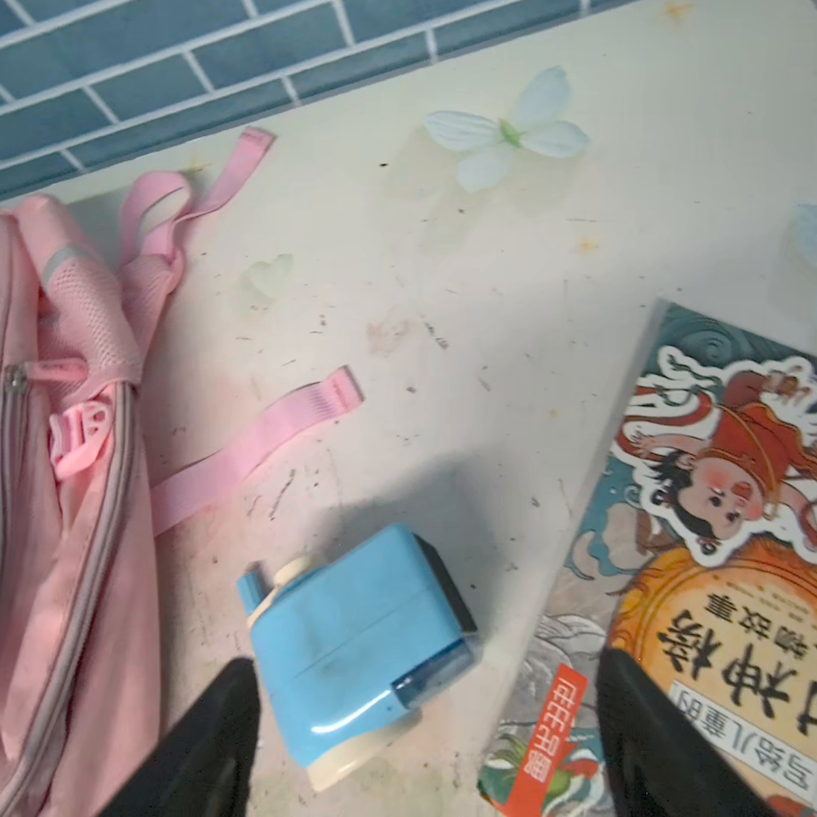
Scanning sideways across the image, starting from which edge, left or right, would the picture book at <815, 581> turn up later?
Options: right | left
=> left
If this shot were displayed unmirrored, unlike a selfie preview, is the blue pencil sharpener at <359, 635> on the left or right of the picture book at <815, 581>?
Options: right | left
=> left
